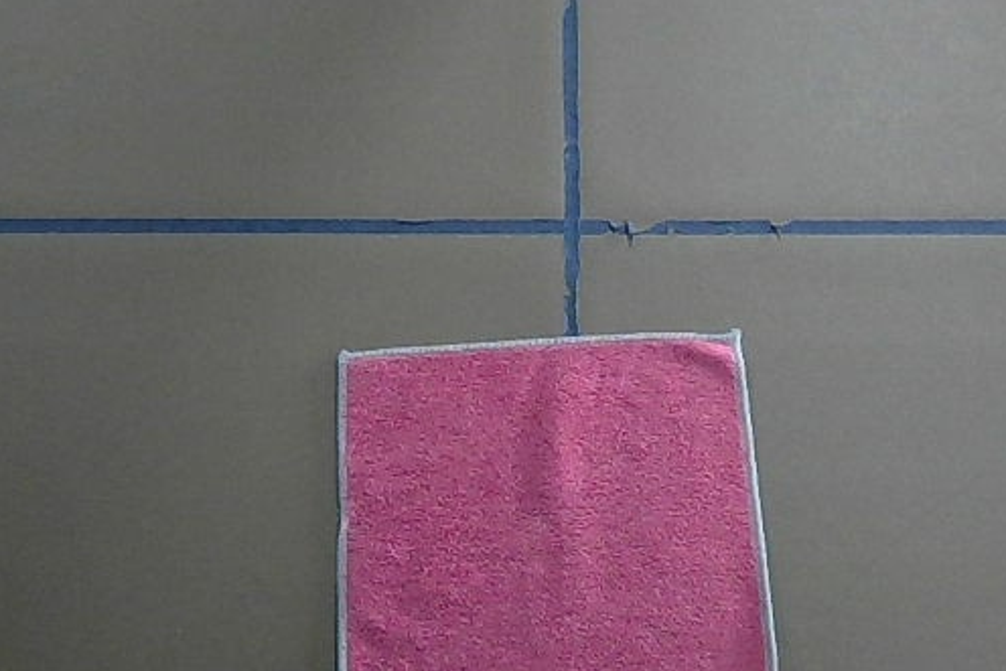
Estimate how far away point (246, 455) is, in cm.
84.3
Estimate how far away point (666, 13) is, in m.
0.956
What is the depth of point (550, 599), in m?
0.810
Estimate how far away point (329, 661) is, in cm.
79.7
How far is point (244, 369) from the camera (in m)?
0.862
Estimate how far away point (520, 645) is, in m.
0.799
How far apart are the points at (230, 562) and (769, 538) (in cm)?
31.3
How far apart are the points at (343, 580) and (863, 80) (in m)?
0.465
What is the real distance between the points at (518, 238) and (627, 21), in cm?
17.6
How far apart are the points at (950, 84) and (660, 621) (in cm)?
40.9
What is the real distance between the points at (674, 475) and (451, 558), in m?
0.139
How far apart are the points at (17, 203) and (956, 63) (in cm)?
61.5
